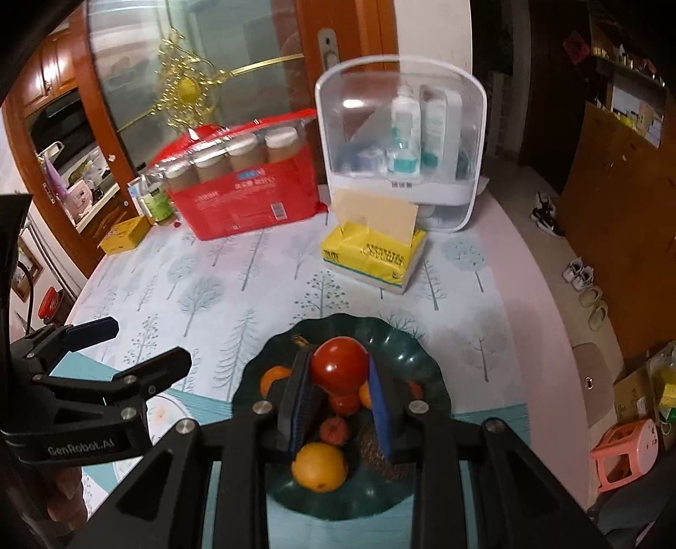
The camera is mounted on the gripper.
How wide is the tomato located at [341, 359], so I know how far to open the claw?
2.5 centimeters
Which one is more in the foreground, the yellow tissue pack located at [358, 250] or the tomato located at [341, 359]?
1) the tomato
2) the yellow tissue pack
1)
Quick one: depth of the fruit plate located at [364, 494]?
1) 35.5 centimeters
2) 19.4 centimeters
2)
